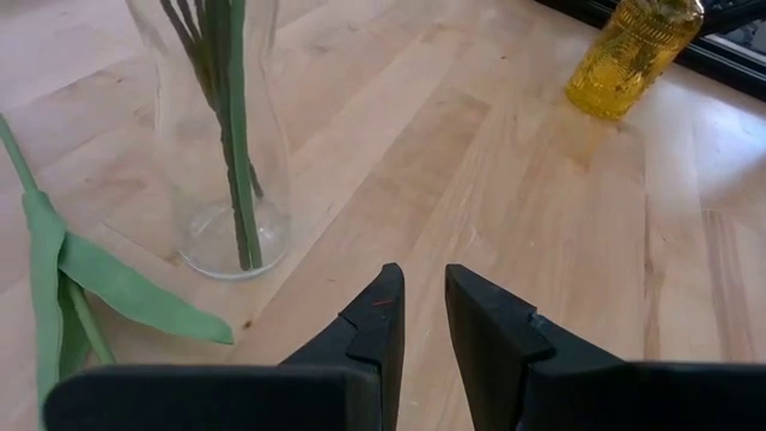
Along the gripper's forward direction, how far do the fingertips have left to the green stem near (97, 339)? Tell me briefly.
About 2.5 cm, forward only.
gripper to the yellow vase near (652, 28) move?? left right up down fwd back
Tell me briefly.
20.2 cm to the right, 9.4 cm up and 24.4 cm forward in the gripper frame.
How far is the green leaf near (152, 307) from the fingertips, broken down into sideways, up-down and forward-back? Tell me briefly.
It needs 10.2 cm to the left, 2.9 cm down and 3.4 cm forward.
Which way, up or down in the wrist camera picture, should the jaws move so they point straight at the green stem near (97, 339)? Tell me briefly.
The gripper should go down.
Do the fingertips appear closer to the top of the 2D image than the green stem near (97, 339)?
Yes.
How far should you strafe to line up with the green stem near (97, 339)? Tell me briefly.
12.1 cm to the left, roughly.
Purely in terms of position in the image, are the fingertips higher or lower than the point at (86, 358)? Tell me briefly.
The fingertips are higher in the image.
